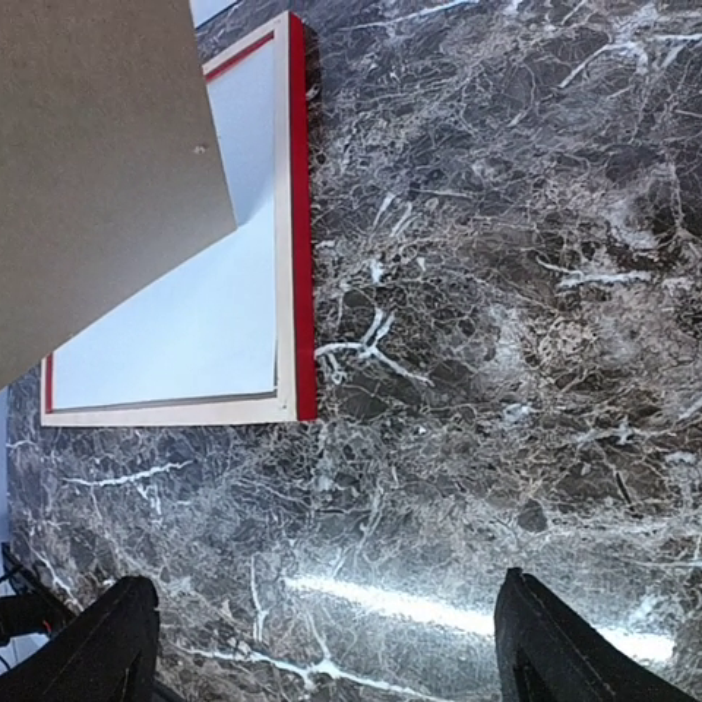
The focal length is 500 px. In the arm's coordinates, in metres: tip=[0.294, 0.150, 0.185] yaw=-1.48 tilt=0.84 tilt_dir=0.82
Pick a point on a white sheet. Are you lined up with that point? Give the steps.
White sheet: at (196, 335)
Where the gripper would land if it went straight down: (535, 492)
Offset right in the picture ~ -0.255 m
Offset up in the picture ~ 0.109 m
Picture right, in the arm's axes = (cos(yaw), sin(yaw)) = (cos(-1.48), sin(-1.48)) = (0.091, -0.996)
Picture up, in the arm's axes = (-sin(yaw), cos(yaw)) = (0.996, 0.091)
Move = offset right * picture right + offset up * picture up = -0.255 * (0.091, -0.996) + 0.109 * (0.996, 0.091) = (0.085, 0.264) m
Goal = tip + move = (0.294, 0.150) + (0.085, 0.264) = (0.379, 0.414) m
Distance to move = sqrt(0.085**2 + 0.264**2) = 0.277 m
Lined up (within 0.02 m)? 0.277 >= 0.02, so no
